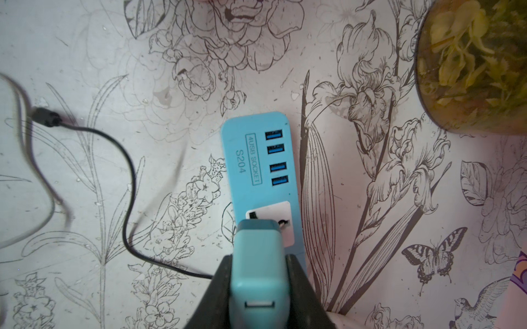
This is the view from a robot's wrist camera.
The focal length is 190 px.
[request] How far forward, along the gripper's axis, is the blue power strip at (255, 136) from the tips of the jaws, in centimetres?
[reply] Approximately 5.7 cm.
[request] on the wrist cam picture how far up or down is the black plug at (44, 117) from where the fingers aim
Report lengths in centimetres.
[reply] I'd say 5.8 cm up.
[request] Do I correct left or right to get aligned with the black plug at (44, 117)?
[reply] Pretty sure it's left.
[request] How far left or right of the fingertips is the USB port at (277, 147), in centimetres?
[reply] That's 1.2 cm to the right.
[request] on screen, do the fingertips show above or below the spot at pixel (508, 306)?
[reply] The fingertips appear above the spot at pixel (508, 306) in the picture.
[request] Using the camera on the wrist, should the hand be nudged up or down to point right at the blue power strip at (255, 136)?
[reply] Move up in the image.
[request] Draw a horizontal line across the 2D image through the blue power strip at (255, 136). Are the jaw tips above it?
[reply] No.
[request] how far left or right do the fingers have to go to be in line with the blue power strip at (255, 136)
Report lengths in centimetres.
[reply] Around 0.3 cm to the left.
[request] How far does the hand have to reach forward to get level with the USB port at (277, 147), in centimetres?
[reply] Looks like 5.8 cm.
